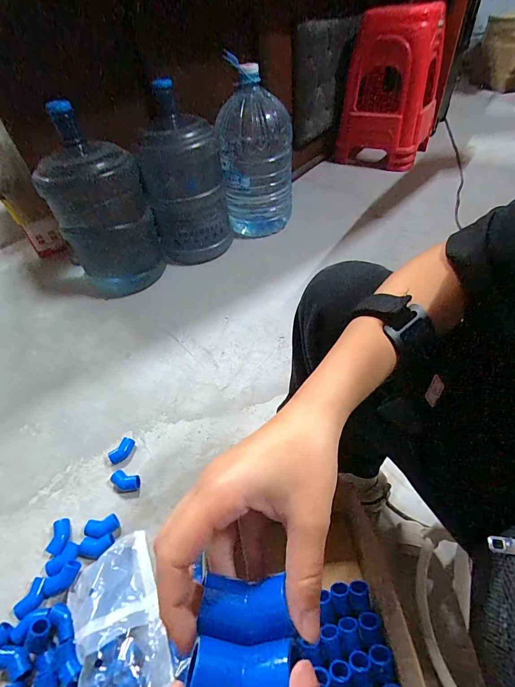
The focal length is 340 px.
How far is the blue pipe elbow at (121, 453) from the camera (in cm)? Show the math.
Endpoints: (134, 439), (110, 463)
Real size ≈ 6.7 cm
Apparent size = sqrt((134 - 110)^2 + (463 - 439)^2) = 34 px
Depth = focal length * real size / apparent size = 340 * 6.7 / 34 = 67.0 cm
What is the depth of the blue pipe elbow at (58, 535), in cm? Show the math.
Endpoints: (66, 518), (54, 556)
Real size ≈ 7.0 cm
Apparent size = sqrt((66 - 54)^2 + (556 - 518)^2) = 40 px
Depth = focal length * real size / apparent size = 340 * 7.0 / 40 = 59.5 cm
